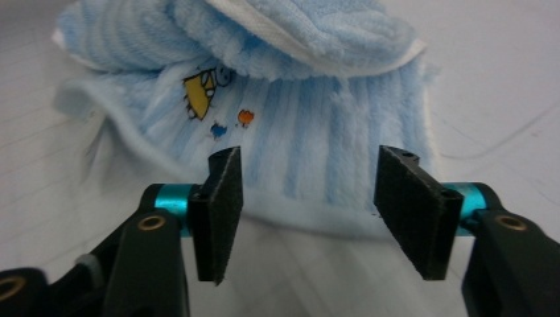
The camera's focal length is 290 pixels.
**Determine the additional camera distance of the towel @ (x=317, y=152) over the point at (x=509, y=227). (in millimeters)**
76 mm

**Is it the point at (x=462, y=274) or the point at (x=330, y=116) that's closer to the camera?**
the point at (x=462, y=274)

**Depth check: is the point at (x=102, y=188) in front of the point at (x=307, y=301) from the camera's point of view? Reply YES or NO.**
NO

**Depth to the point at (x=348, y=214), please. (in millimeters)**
119 mm

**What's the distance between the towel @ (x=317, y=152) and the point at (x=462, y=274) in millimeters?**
74 mm

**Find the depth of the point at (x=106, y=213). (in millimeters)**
125 mm

